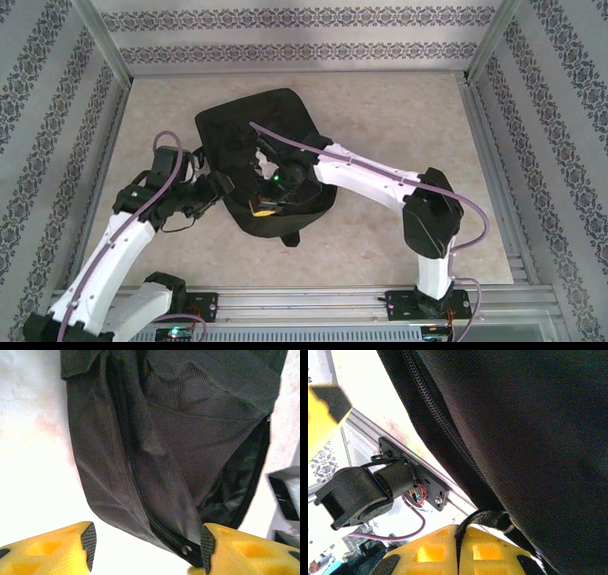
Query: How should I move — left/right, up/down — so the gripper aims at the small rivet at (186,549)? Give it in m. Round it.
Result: Right 0.03 metres / down 0.06 metres
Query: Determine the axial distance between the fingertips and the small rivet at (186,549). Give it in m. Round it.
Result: 0.04 metres
